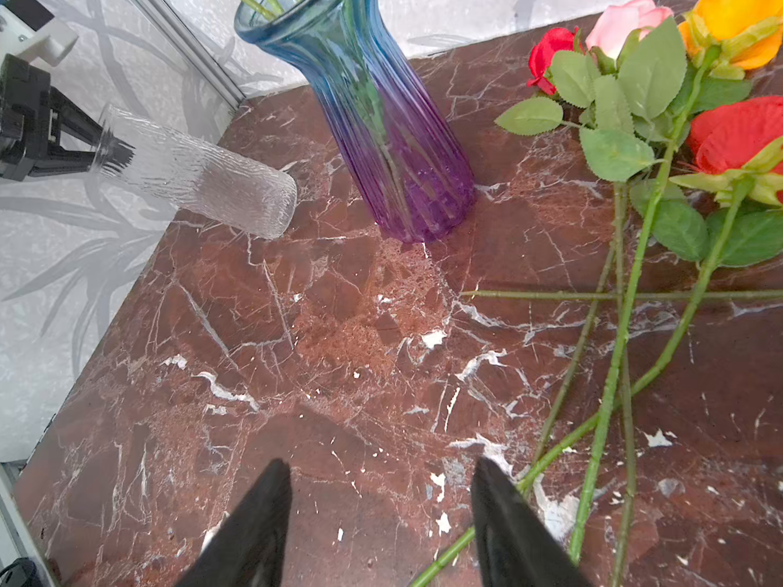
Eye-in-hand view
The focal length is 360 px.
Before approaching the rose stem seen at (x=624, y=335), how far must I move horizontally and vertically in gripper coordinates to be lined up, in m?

0.150 right and 0.043 down

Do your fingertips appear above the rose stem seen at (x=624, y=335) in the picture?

no

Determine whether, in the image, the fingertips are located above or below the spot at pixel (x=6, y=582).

above

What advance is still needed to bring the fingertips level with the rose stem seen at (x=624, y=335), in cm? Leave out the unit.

11.3

